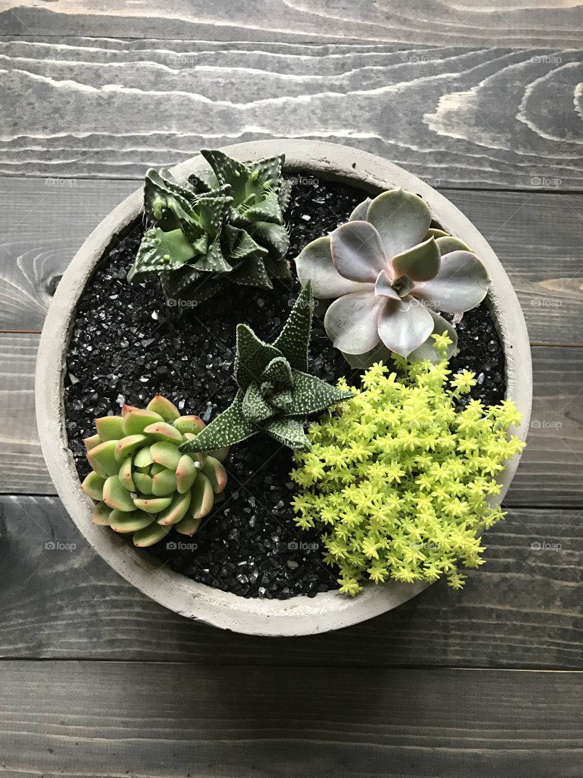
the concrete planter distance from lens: 48.7 cm
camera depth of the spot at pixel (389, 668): 58.3 cm
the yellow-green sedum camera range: 48.1 cm
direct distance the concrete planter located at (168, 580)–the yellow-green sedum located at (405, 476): 13.2 cm
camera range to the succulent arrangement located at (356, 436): 46.8 cm
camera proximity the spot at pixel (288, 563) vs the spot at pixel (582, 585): The spot at pixel (288, 563)
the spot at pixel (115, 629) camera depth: 58.2 cm
